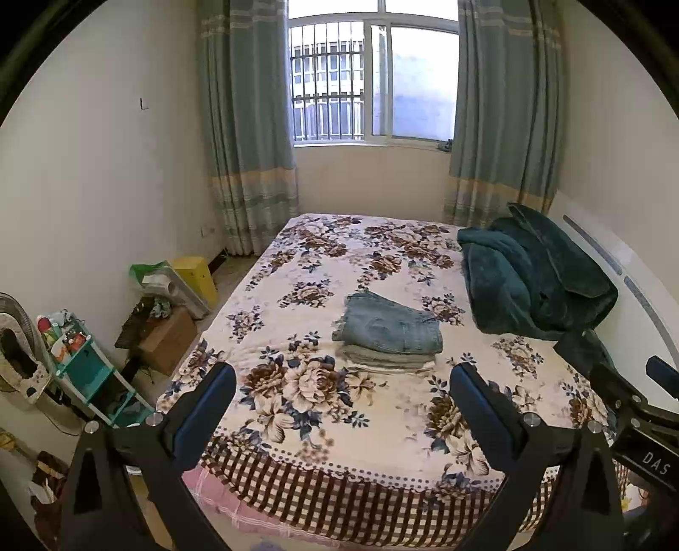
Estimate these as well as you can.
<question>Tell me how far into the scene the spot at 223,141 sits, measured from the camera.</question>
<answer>1.747 m</answer>
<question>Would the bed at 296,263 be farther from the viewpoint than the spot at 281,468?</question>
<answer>yes</answer>
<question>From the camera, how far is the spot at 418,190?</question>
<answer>1.891 m</answer>
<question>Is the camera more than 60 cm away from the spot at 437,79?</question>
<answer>yes</answer>
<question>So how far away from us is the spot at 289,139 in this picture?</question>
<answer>1.765 m</answer>
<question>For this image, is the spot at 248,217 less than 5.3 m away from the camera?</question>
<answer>yes</answer>
